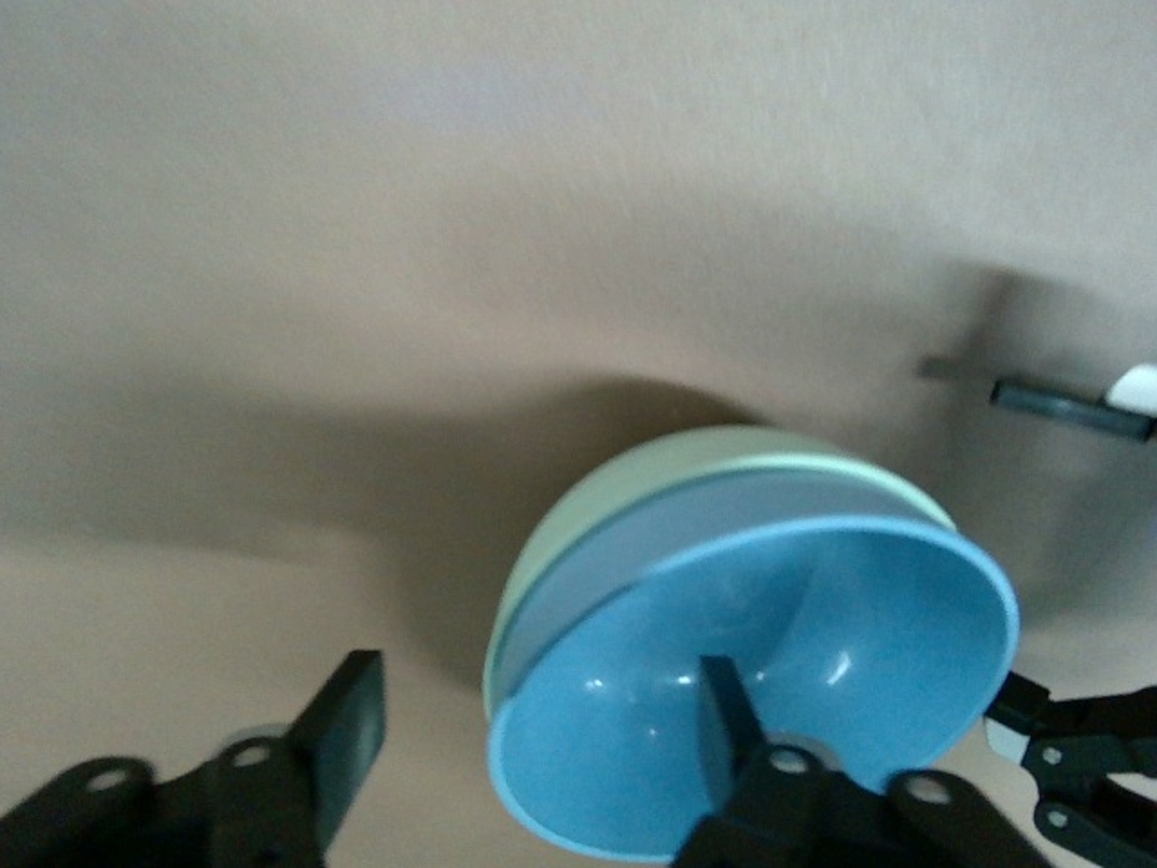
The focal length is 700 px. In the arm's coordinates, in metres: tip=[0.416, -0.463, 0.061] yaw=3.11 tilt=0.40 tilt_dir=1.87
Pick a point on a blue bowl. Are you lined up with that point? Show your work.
Blue bowl: pixel (865, 628)
Going straight down, the gripper lands at: (522, 544)
Error right in the picture ~ 0.103 m
Error up in the picture ~ -0.021 m
Picture right, in the arm's axes = (cos(yaw), sin(yaw)) = (cos(3.11), sin(3.11)) = (-1.000, 0.032)
Picture up, in the arm's axes = (-sin(yaw), cos(yaw)) = (-0.032, -1.000)
Move = error right * picture right + error up * picture up = 0.103 * (-1.000, 0.032) + (-0.021) * (-0.032, -1.000) = (-0.102, 0.024) m
New position = tip + move = (0.416, -0.463) + (-0.102, 0.024) = (0.314, -0.439) m
Length of the move = sqrt((-0.102)**2 + 0.024**2) = 0.105 m
Lined up (within 0.02 m)? 0.105 >= 0.02, so no
